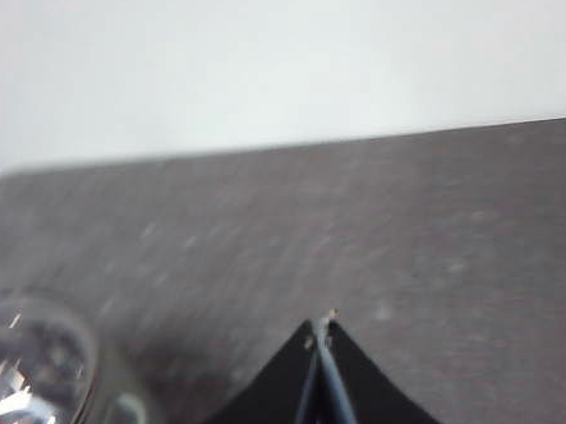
[request] Going by depth from the camera, is point 180,58 the nearer one relative to point 275,286?
A) No
B) Yes
[reply] A
[request] camera distance: point 256,341 less than point 178,83?
A) Yes
B) No
[reply] A
[request] Based on this photo, what's the distance between point 37,160 and point 325,266?
A) 0.141 m
B) 0.235 m
C) 0.393 m
D) 0.657 m
[reply] D
